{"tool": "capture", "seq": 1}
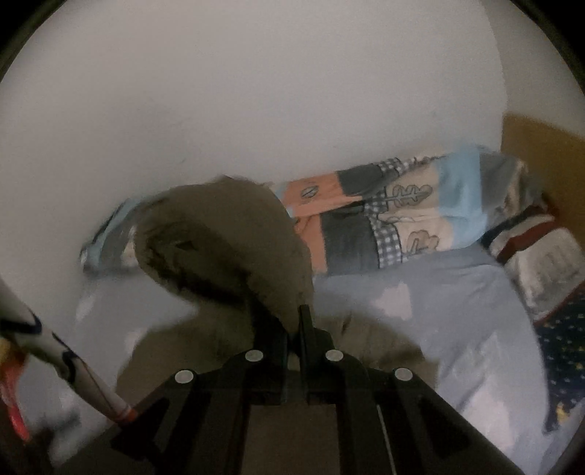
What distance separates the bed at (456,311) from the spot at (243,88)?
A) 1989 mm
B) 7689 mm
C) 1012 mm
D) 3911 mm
C
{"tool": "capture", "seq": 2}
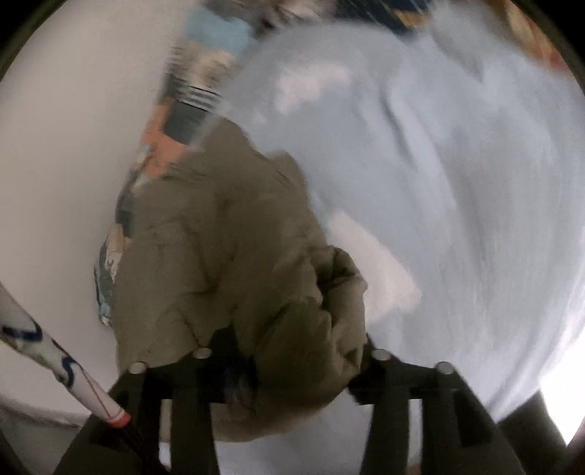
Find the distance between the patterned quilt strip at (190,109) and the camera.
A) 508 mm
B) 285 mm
A
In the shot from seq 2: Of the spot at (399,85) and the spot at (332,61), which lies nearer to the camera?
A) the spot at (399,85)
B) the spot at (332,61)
A
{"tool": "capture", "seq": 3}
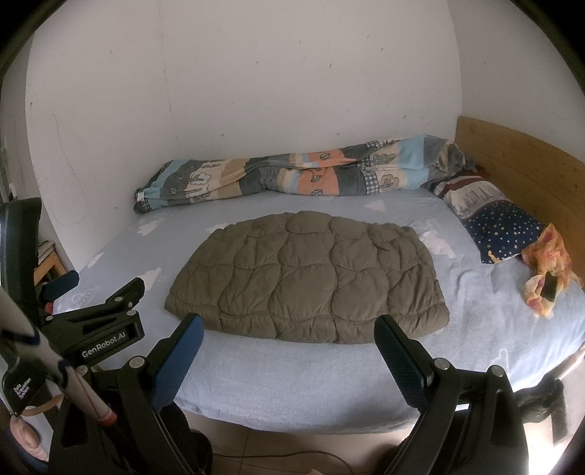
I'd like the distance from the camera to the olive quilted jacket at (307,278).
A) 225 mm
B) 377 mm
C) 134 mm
B
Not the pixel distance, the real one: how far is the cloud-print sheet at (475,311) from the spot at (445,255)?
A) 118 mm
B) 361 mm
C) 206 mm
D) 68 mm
C
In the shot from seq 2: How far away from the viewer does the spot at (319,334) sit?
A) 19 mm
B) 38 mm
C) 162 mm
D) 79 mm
D
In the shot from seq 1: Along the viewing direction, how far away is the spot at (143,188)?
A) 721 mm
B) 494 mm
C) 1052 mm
C
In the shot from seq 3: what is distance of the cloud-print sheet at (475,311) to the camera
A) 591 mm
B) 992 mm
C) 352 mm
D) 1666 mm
C
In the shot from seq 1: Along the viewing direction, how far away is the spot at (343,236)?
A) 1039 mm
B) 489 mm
B
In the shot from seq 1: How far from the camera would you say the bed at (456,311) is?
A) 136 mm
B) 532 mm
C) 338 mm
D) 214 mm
C
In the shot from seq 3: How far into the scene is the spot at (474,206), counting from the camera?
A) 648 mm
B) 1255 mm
A
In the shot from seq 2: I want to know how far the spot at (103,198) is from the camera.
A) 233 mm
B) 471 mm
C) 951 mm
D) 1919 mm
C
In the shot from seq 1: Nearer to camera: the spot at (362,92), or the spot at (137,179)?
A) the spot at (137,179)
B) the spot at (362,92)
B
